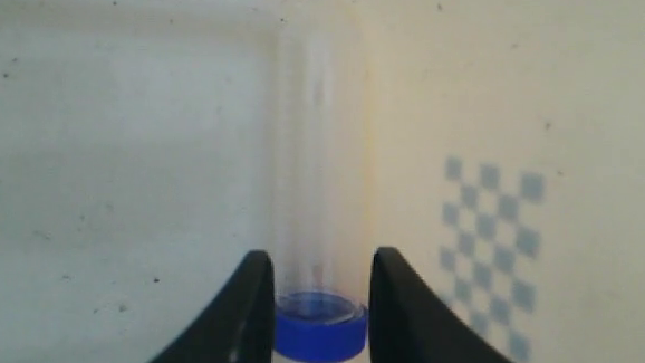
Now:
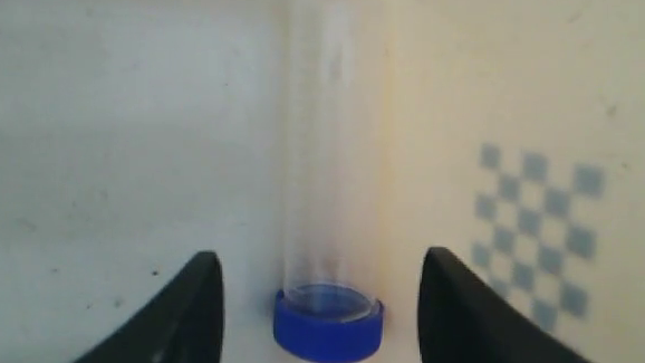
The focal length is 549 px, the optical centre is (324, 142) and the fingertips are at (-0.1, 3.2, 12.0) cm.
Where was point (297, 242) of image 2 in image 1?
[287, 252]
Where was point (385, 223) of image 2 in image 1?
[368, 234]
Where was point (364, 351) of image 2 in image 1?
[349, 351]
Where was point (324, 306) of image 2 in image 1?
[312, 311]
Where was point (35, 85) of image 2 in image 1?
[48, 110]
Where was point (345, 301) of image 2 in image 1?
[329, 306]
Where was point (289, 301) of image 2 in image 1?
[279, 307]
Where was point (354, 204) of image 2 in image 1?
[338, 216]
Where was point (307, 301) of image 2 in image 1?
[298, 306]
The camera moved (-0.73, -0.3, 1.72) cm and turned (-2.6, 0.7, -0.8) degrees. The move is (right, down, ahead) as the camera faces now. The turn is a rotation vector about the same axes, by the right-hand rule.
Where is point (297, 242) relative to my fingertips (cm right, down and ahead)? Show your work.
In image 1: (287, 252)
Lens distortion: small
Corrected for the turn = (287, 252) rotated by (2.6, -0.7, 0.8) degrees = (279, 226)
Parallax in x = 279 - 297 = -18 px
Pixels from centre = 279 - 324 = -45 px
Depth = (focal length * move right - pixels from centre * move ahead) / parallax = (549 * (-0.73) - (-45) * 1.72) / (-18) = (-400.77 - (-77.4)) / (-18) = -323.37 / (-18) = 18.0 cm
Right of the camera = (x - centre x) * depth / focal length = (297 - 324) * 18.0 / 549 = -0.9 cm
Down from the camera = (y - centre y) * depth / focal length = (242 - 142) * 18.0 / 549 = 3.3 cm
From the fingertips = (right, down, depth) - fingertips = (-0.9, 3.3, 18.0) - (-0.1, 3.2, 12.0) = (-0.8, 0.1, 6.0) cm
If I closed now, would that point be between the fingertips? no
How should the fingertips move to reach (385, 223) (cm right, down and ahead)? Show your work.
In image 1: (368, 234)
Lens distortion: small
Corrected for the turn = (368, 234) rotated by (2.6, -0.7, 0.8) degrees = (360, 209)
Parallax in x = 360 - 385 = -25 px
Pixels from centre = 360 - 324 = 36 px
Depth = (focal length * move right - pixels from centre * move ahead) / parallax = (549 * (-0.73) - 36 * 1.72) / (-25) = (-400.77 - 61.92) / (-25) = -462.69 / (-25) = 18.5 cm
Right of the camera = (x - centre x) * depth / focal length = (385 - 324) * 18.5 / 549 = 2.1 cm
Down from the camera = (y - centre y) * depth / focal length = (223 - 142) * 18.5 / 549 = 2.7 cm
From the fingertips = (right, down, depth) - fingertips = (2.1, 2.7, 18.5) - (-0.1, 3.2, 12.0) = (2.2, -0.5, 6.5) cm
If I closed now, would that point be between the fingertips? no
